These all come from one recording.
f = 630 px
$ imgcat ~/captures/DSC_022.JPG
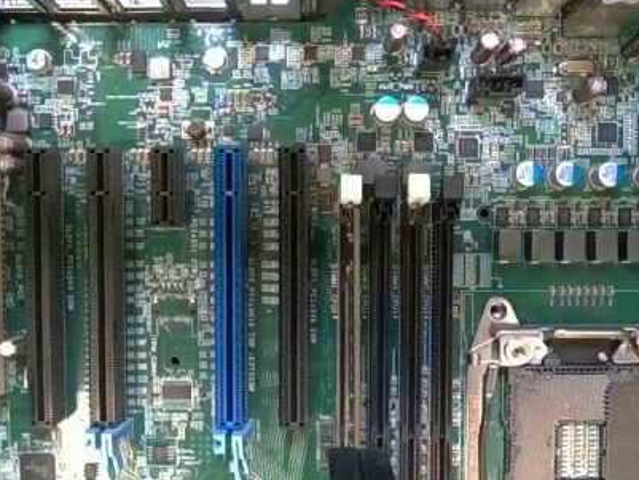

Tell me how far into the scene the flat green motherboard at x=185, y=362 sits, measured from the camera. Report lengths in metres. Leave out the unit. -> 0.208
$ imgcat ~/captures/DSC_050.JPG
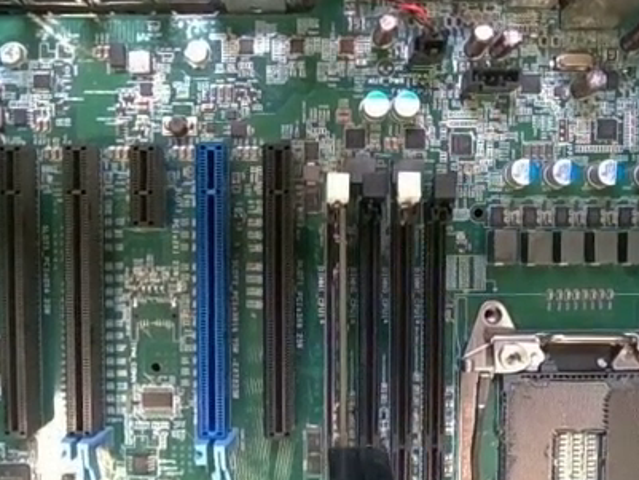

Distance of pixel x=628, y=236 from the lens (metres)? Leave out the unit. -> 0.195
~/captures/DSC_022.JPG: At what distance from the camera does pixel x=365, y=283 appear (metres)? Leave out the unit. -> 0.207
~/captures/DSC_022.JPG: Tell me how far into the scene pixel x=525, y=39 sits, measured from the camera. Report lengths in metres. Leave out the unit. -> 0.210
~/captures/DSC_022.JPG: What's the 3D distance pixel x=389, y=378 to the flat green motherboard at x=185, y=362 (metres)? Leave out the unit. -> 0.068
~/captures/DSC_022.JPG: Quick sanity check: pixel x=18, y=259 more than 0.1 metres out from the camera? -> Yes.
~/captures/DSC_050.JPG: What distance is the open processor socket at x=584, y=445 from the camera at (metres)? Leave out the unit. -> 0.198
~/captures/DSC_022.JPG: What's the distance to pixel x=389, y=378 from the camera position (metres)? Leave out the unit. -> 0.206
